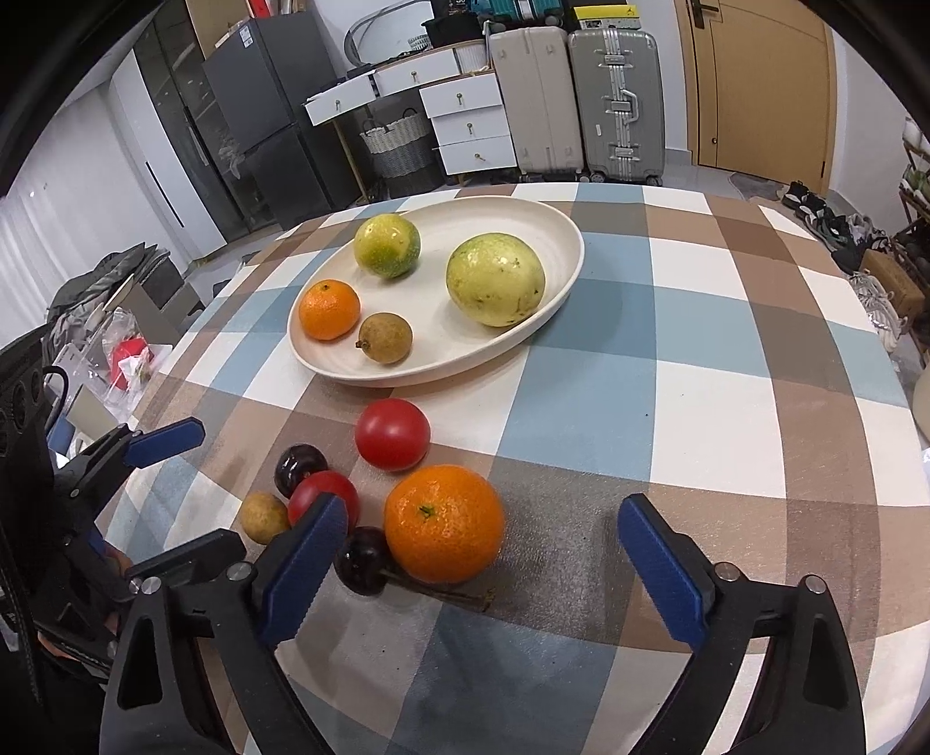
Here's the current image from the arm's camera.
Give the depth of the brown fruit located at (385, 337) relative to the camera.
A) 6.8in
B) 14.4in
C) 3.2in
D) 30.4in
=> A) 6.8in
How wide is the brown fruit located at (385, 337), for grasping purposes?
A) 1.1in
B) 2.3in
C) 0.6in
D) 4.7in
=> A) 1.1in
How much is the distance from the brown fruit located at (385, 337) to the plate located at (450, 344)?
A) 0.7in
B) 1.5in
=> B) 1.5in
